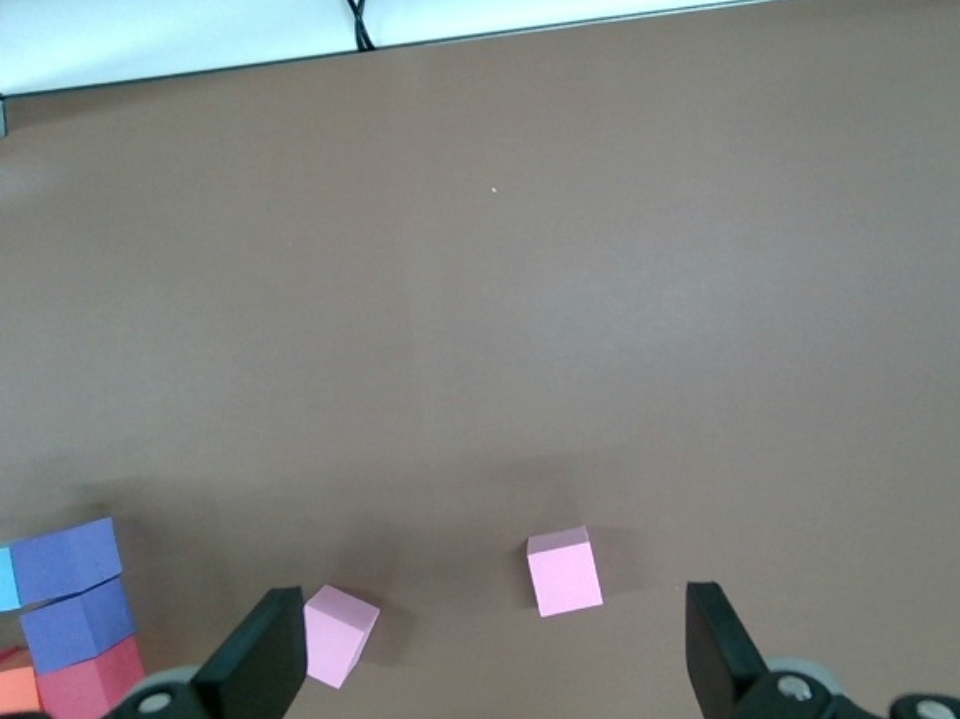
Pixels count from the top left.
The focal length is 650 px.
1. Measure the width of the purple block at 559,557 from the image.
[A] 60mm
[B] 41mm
[A] 60mm
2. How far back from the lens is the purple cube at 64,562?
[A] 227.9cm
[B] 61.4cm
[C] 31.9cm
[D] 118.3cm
[B] 61.4cm
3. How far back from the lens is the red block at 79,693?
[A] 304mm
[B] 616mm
[B] 616mm
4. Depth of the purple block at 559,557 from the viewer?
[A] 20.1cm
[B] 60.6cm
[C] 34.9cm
[B] 60.6cm
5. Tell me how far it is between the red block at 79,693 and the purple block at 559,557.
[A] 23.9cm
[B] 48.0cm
[B] 48.0cm
